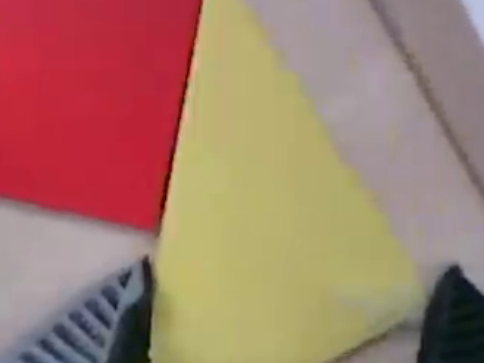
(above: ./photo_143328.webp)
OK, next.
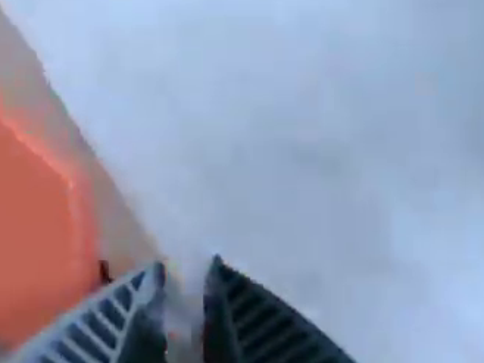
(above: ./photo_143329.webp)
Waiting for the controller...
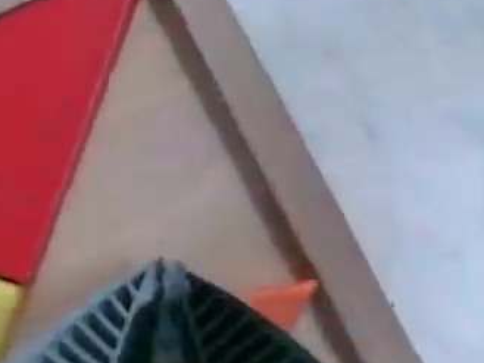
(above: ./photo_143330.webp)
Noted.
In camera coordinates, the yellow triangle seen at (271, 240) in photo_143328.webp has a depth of twelve centimetres.
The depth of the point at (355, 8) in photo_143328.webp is eleven centimetres.
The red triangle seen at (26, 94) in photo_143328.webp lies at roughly eleven centimetres from the camera.
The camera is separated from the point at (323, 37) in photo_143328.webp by eleven centimetres.
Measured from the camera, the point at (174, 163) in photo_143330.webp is thirteen centimetres away.
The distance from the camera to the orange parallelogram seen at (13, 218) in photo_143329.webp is twelve centimetres.
